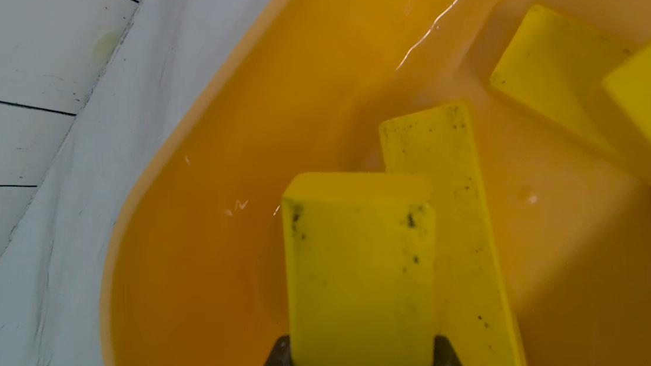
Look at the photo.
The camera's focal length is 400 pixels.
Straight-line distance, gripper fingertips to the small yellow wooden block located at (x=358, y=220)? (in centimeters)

4

